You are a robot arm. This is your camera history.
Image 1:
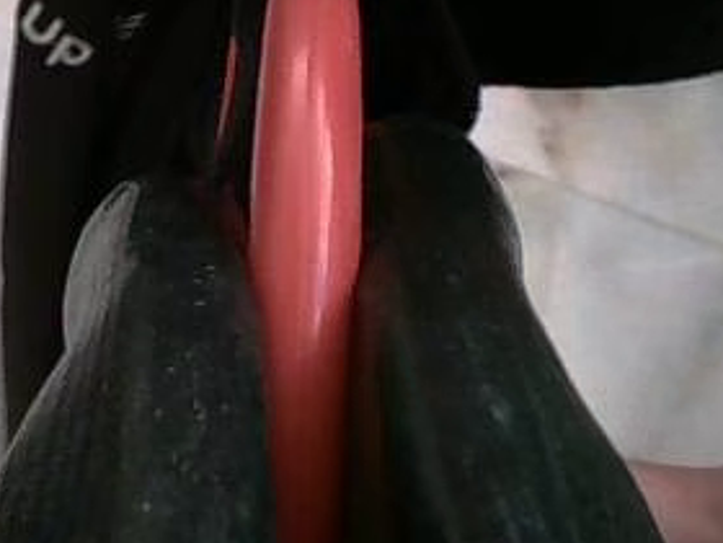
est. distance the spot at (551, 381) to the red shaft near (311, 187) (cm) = 2.4
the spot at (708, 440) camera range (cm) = 104.2
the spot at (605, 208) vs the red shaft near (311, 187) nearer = red shaft near (311, 187)
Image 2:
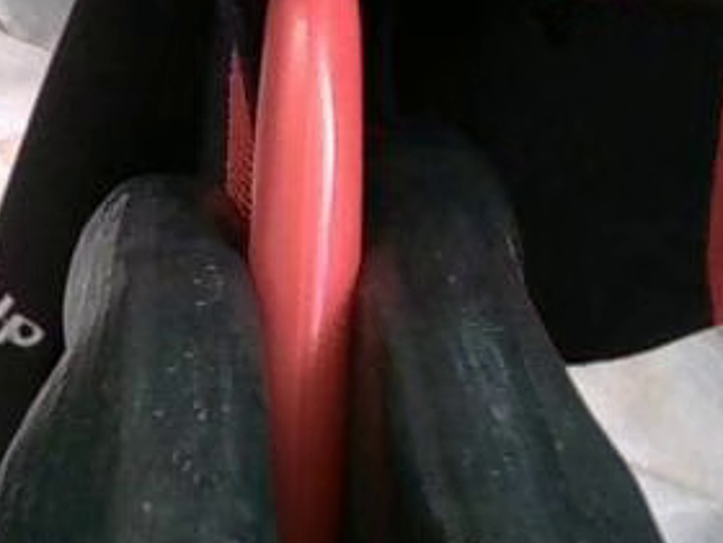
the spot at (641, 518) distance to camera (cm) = 6.6
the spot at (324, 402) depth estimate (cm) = 7.6
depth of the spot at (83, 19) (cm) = 13.1
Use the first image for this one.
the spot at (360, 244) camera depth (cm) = 8.1
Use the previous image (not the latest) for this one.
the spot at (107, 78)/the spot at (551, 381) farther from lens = spot at (107, 78)
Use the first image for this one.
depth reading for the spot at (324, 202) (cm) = 8.0
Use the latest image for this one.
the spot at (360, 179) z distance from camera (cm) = 8.2
